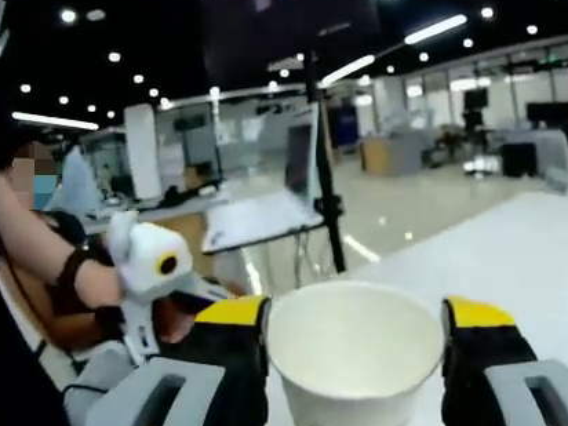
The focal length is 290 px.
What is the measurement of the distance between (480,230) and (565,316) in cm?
44.1

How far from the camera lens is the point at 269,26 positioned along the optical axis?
1.918 feet

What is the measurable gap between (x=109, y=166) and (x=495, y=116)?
9002mm

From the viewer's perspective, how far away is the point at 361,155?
19.016ft

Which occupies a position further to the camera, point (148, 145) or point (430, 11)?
point (148, 145)

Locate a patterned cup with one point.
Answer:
(352, 366)

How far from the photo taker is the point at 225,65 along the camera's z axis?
748 millimetres

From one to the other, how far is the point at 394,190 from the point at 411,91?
8.667 feet

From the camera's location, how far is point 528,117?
3446 millimetres

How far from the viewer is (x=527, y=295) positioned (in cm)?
38.7

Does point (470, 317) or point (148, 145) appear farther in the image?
point (148, 145)

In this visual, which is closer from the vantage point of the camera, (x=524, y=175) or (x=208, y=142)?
(x=524, y=175)

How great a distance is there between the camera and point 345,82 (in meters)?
5.73

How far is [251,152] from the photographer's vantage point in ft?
21.66

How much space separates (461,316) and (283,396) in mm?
365

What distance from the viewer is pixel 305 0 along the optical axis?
19.35 inches

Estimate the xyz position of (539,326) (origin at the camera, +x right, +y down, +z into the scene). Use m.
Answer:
(0.381, 0.204, 0.307)

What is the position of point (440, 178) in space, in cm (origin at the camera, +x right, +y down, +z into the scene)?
(269.0, -55.7, 453.5)
